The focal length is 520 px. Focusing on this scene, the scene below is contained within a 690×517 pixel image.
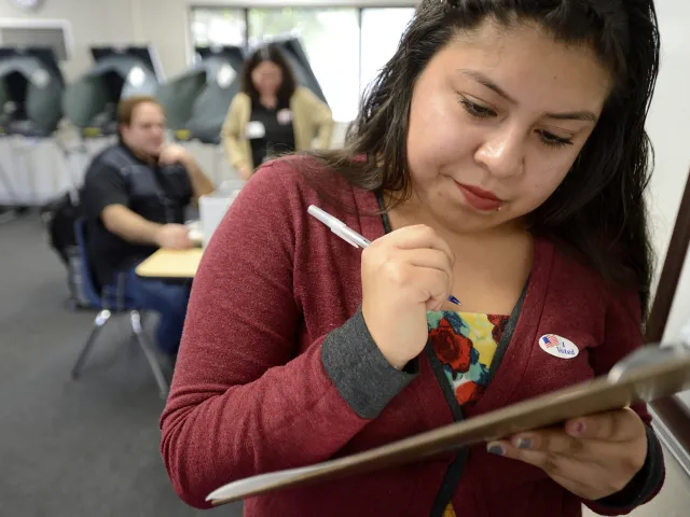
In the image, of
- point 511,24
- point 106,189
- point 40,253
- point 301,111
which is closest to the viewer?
point 511,24

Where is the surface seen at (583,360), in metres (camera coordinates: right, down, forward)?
(0.32, 0.14, 0.70)

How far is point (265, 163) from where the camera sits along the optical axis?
0.73m

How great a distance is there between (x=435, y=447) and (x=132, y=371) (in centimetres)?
245

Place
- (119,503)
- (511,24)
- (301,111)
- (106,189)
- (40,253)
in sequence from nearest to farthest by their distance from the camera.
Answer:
(511,24) < (119,503) < (106,189) < (301,111) < (40,253)

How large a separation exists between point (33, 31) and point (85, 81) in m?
1.03

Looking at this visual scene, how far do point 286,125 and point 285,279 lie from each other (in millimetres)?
2951

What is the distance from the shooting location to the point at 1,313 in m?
3.15

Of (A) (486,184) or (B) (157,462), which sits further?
(B) (157,462)

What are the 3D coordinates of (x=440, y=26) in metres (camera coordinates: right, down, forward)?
(0.11, -0.28, 0.62)

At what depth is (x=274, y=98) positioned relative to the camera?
3421 millimetres

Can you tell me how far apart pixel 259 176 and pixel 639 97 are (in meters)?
0.51

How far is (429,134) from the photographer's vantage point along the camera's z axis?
602 mm

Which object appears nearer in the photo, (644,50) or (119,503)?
(644,50)

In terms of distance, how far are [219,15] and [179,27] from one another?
0.41 meters

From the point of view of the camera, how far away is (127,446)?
2081 millimetres

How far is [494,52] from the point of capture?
56cm

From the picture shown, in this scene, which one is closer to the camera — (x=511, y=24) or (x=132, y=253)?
(x=511, y=24)

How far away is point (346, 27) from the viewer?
16.5ft

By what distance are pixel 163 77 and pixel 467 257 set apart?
510cm

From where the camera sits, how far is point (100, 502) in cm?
182

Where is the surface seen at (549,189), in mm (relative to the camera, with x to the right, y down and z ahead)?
(251, -85, 638)

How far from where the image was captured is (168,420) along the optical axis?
609 millimetres
